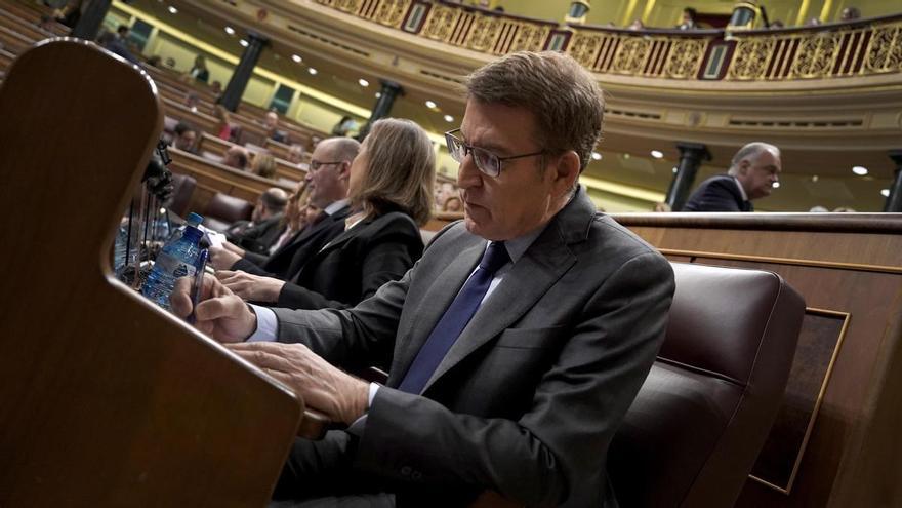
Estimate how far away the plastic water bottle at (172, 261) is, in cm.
121.8
